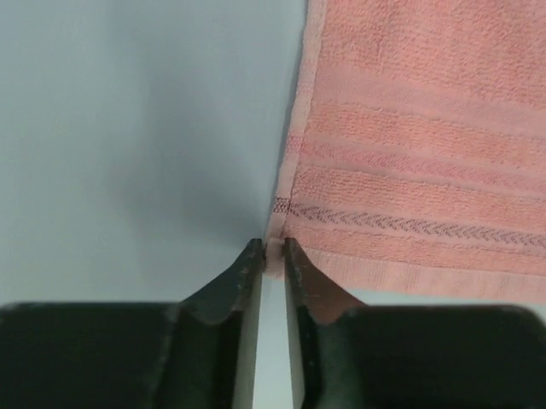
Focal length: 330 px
**The towel at 426,129 — depth? In cm, please. Leave out the unit.**
14.9

**I want to know how far the towel at 426,129 is from the spot at 345,243. In cm, please. Leave out the unit.**
6.3

**Report the point-to-point distance between the spot at 165,383 and the spot at 525,135. In cm, please. Leave out the unit.**
18.7

**Estimate depth: the spot at 323,210. In cm, please. Leave out the unit.**
15.0

**what depth is the spot at 317,107 at
In cm, please. Leave out the unit.**
13.9

**Does the spot at 198,262 appear closer to the camera than the spot at 165,383 in this picture? (Y/N)**
N

